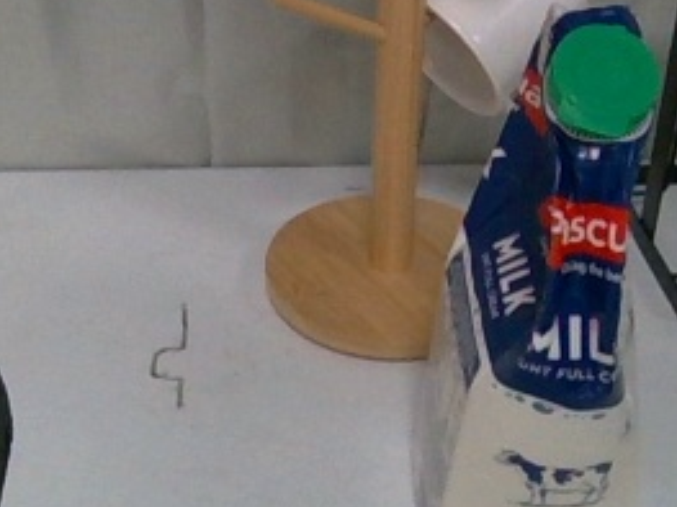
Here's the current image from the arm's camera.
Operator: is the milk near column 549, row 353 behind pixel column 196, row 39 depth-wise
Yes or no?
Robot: no
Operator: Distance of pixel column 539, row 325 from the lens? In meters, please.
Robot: 0.297 meters
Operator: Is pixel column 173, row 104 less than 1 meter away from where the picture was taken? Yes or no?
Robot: yes
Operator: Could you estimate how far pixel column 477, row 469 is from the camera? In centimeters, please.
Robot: 34.2 centimeters
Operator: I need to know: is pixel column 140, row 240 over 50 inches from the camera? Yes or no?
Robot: no
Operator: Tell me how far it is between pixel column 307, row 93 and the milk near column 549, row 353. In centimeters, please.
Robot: 31.2 centimeters
